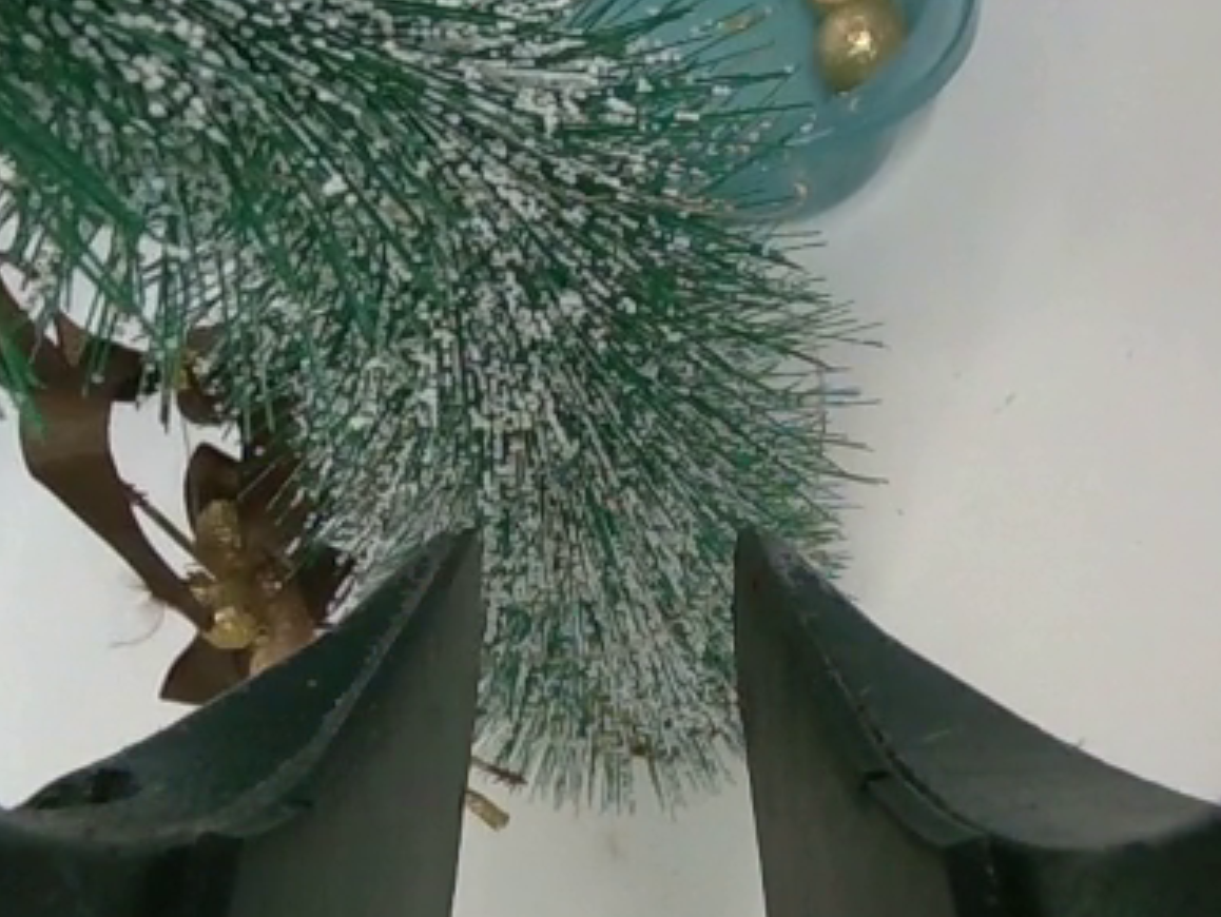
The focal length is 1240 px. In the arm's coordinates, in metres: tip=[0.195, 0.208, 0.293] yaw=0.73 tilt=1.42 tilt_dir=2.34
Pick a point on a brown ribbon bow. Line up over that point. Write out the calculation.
Brown ribbon bow: pixel (257, 602)
Going straight down, the gripper lands at: (857, 910)
Offset right in the picture ≈ -0.087 m
Offset up in the picture ≈ 0.028 m
Picture right, in the arm's axes = (cos(yaw), sin(yaw)) = (cos(0.73), sin(0.73)) = (0.745, 0.667)
Picture up, in the arm's axes = (-sin(yaw), cos(yaw)) = (-0.667, 0.745)
Move = offset right × picture right + offset up × picture up = -0.087 × (0.745, 0.667) + 0.028 × (-0.667, 0.745) = (-0.083, -0.037) m
Goal = tip + move = (0.195, 0.208) + (-0.083, -0.037) = (0.112, 0.171) m
Distance to move = √((-0.083)² + (-0.037)²) = 0.091 m
Lined up to begin with (within 0.02 m)? 0.091 ≥ 0.02, so no
